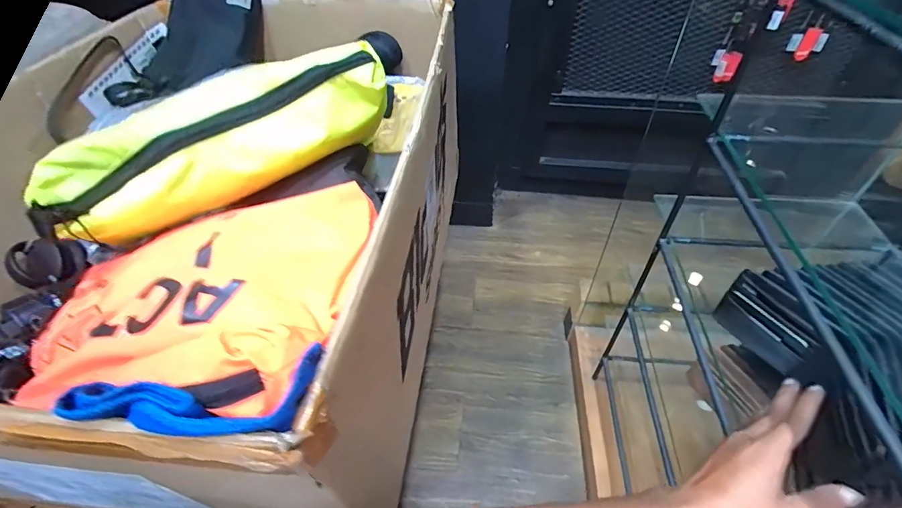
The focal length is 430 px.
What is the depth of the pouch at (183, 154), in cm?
37.2
